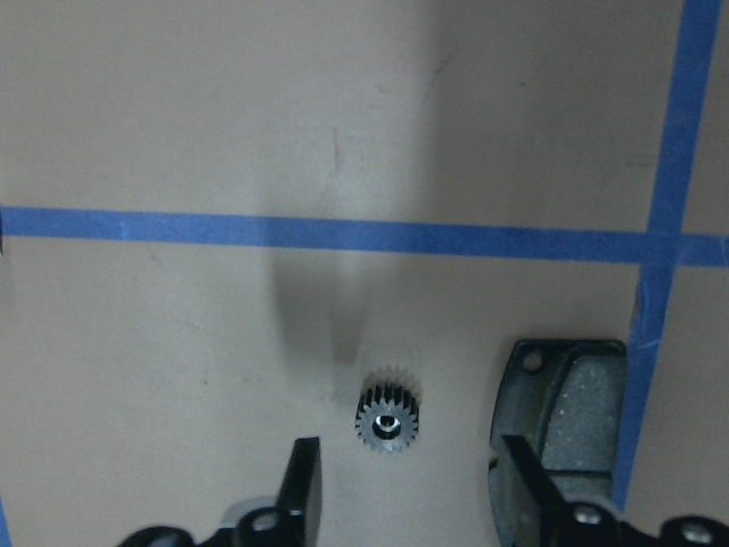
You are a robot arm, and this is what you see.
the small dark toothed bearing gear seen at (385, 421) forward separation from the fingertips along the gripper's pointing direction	2.2 centimetres
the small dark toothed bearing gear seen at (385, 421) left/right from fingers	0.6 centimetres left
